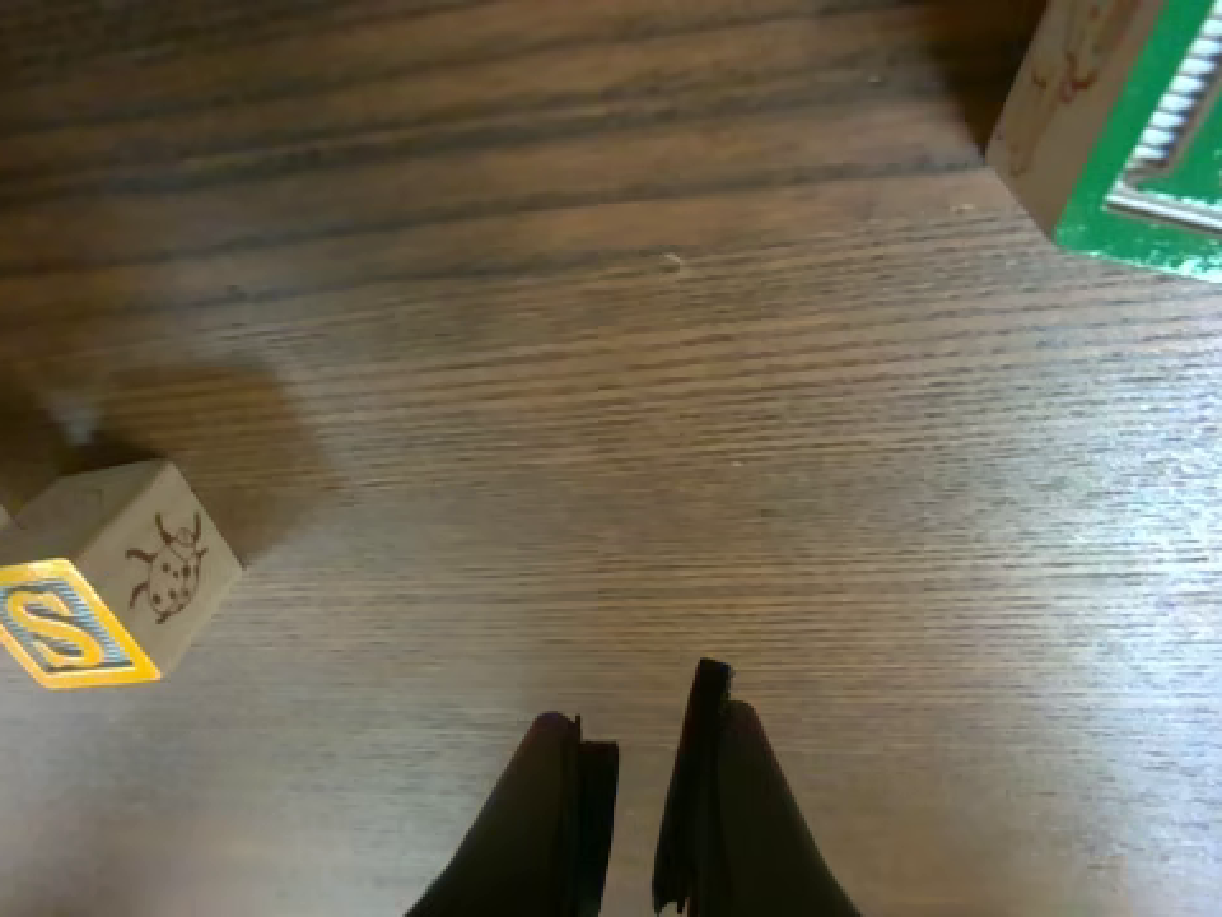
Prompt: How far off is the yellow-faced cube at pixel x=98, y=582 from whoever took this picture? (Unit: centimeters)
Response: The distance between the lens and the yellow-faced cube at pixel x=98, y=582 is 14.1 cm.

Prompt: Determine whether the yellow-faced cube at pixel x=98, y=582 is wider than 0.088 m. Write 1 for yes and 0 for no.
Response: 0

